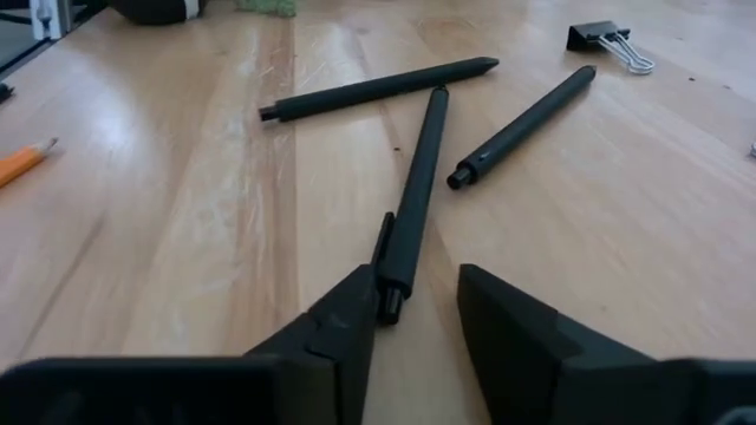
Q: In the camera's picture, would you move the gripper up or down to point at the pen at pixel 332,99?
A: up
Q: The orange pencil: how far in front of the fingers, along the direction the hand points, in inches? Just the number.
A: 2.3
Q: How far is the black binder clip at pixel 594,36 laterally from where the fingertips are, in inches? Just the number. Use signs: + is right.
A: 4.7
Q: Robot self-check: advance 9 inches in gripper direction; still short of the black binder clip at pixel 594,36? (Y/N)
A: N.
Q: Which way should the end effector shift to line up with the orange pencil, left or right?
A: left
Q: If the gripper were to line up with the pen at pixel 332,99, would it shift left or right?
A: left
Q: Robot, how far up or down in your own frame do you need to shift to line up with the orange pencil, in inches? Just the number. Count up as positive.
A: 0.8
Q: How far must I push the gripper forward so the fingertips line up with the pen at pixel 332,99, in inches? Just the number.
A: 3.9
